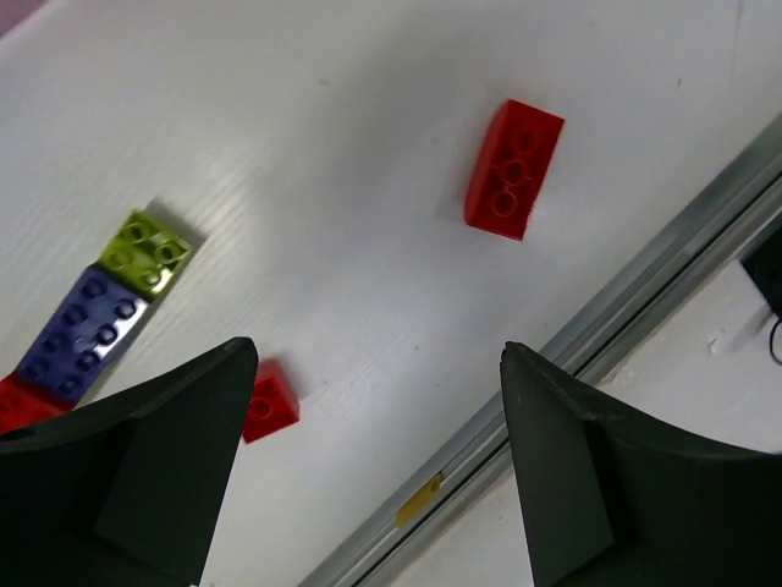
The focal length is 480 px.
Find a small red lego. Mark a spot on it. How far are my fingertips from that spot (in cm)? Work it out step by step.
Where the fingertips would meet: pixel (371, 351), depth ≈ 14.9 cm
Small red lego: pixel (517, 152), depth ≈ 23.7 cm
Ahead = object depth - fingertip depth = 23.7 - 14.9 = 8.8 cm
Right of the fingertips ≈ 6.9 cm
Down from the fingertips ≈ -8.9 cm
Straight-line distance = √(ahead² + right² + down²) = √(8.8² + 6.9² + (-8.9)²) = 14.3 cm
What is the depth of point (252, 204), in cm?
24.4
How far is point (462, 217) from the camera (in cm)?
26.3
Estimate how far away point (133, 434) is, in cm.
8.2
